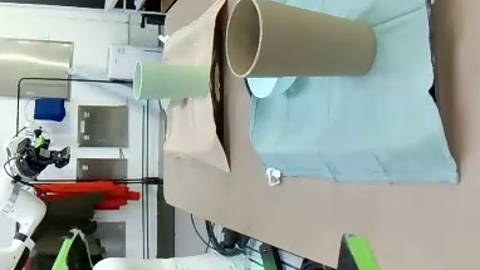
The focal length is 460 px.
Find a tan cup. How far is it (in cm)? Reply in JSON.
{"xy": [275, 40], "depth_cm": 43.2}
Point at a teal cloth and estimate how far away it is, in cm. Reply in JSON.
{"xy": [368, 128], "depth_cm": 48.7}
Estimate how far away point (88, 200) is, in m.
4.14
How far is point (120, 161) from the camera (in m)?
4.43
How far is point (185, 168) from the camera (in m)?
1.15
